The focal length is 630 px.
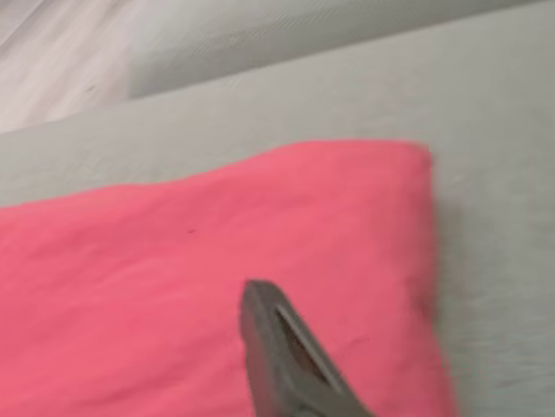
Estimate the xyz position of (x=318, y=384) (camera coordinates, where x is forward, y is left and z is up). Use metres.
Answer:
(0.086, -0.005, -0.023)

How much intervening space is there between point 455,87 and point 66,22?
1977mm

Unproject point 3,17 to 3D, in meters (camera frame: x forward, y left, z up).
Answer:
(2.401, 1.086, 0.785)

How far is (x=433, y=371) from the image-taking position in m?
0.180

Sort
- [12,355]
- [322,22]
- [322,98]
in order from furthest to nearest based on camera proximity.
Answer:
[322,22]
[322,98]
[12,355]

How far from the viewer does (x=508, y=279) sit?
228 mm

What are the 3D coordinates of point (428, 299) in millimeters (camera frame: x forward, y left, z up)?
(202, -43, -27)

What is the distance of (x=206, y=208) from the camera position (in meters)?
0.238

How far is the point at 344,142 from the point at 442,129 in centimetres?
6.9

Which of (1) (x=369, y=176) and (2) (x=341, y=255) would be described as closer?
(2) (x=341, y=255)

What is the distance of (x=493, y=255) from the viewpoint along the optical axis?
23.8cm

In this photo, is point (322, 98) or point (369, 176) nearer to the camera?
point (369, 176)

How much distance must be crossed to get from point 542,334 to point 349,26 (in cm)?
43.4

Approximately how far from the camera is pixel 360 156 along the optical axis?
24.5cm

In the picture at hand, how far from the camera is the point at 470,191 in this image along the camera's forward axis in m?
0.266

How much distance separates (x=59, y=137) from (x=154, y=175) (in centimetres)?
13.1

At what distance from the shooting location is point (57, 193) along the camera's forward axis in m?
0.348

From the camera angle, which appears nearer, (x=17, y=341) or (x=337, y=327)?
(x=337, y=327)

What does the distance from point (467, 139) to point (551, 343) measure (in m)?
0.111

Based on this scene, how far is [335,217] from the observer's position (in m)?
0.219

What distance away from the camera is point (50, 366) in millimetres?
204

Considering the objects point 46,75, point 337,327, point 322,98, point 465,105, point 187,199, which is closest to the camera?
point 337,327
